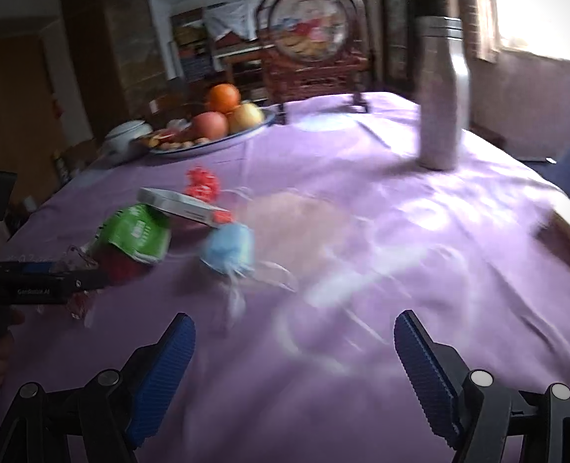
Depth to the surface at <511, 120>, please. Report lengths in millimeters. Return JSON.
{"result_mm": 1032}
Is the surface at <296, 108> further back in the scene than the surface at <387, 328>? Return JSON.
{"result": true}
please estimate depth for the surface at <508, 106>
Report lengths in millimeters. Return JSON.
{"result_mm": 1018}
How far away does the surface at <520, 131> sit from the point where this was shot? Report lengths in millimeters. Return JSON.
{"result_mm": 983}
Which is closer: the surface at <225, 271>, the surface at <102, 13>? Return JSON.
{"result": "surface at <225, 271>"}
